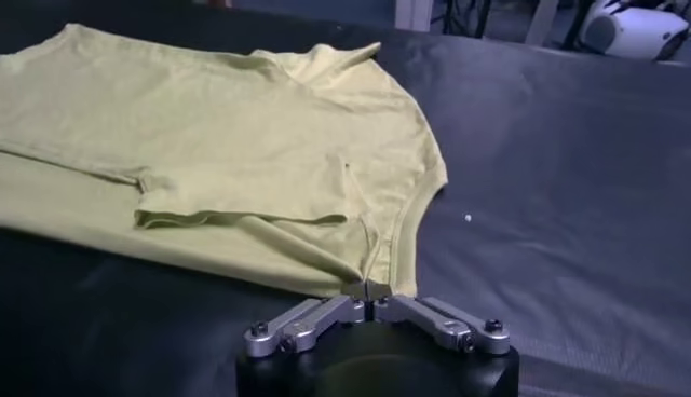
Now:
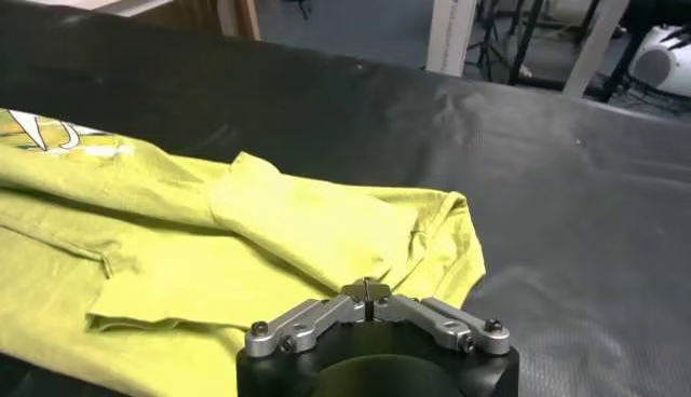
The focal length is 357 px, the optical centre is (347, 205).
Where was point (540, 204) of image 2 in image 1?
[493, 120]
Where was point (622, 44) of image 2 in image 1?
[572, 13]
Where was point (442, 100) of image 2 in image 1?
[412, 51]
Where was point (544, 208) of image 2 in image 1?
[496, 123]
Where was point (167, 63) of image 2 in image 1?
[164, 30]
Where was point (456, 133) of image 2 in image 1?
[425, 74]
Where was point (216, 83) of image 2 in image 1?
[213, 45]
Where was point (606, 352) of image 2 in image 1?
[538, 206]
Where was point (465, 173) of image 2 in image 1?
[433, 104]
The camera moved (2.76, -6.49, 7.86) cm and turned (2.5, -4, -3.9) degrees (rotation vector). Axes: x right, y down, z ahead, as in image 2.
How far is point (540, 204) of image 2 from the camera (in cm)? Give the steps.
Match in image 1: (493, 120)
Lens distortion: small
Corrected for the turn = (493, 120) rotated by (-2.5, 4, 3.9) degrees = (527, 145)
Shift in y = 145 - 204 = -59 px
Pixels from centre = 145 - 205 = -60 px
Depth = (focal length · move down - pixels from centre · move ahead) / shift = (357 · (-6.49) - (-60) · 7.86) / (-59) = (-2316.93 - (-471.6)) / (-59) = -1845.33 / (-59) = 31.3 cm
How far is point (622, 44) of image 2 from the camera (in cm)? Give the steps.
Match in image 1: (572, 13)
Lens distortion: small
Corrected for the turn = (572, 13) rotated by (-2.5, 4, 3.9) degrees = (616, 41)
Shift in x = 616 - 622 = -6 px, too small to triangulate
Depth ≈ 258.0 cm
